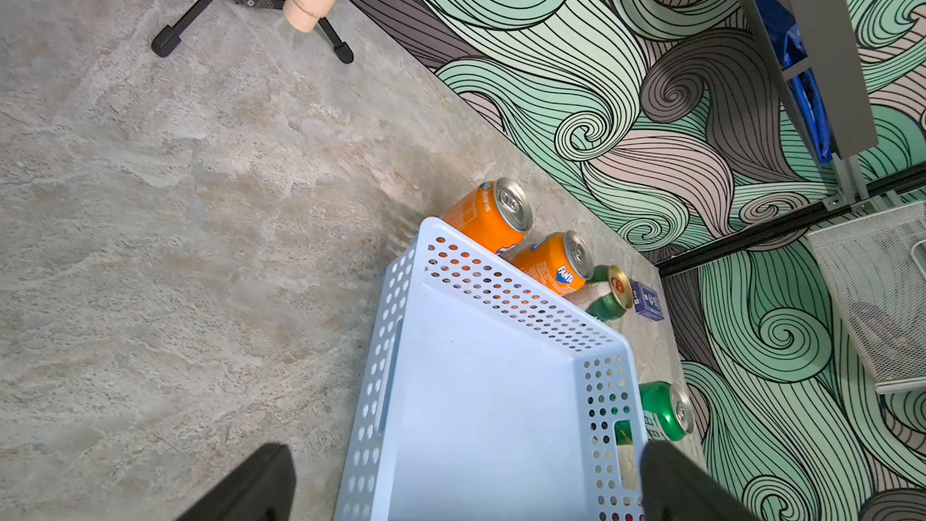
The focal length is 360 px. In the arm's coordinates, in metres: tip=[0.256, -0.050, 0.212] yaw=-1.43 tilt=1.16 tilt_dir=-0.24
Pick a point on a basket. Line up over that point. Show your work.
Basket: pixel (487, 401)
Going straight down, the gripper lands at: (252, 480)
Error right in the image: about 0.207 m
Error up in the image: about 0.070 m
Image right, in the arm's axes = (cos(yaw), sin(yaw)) = (cos(-1.43), sin(-1.43)) = (0.140, -0.990)
Image up, in the arm's axes = (-sin(yaw), cos(yaw)) = (0.990, 0.140)
Move = error right * image right + error up * image up = 0.207 * (0.140, -0.990) + 0.070 * (0.990, 0.140) = (0.098, -0.195) m
Goal = tip + move = (0.256, -0.050) + (0.098, -0.195) = (0.354, -0.245) m
Length of the move = sqrt(0.098^2 + (-0.195)^2) = 0.218 m
Lined up before moving (within 0.02 m)? 0.218 >= 0.02, so no
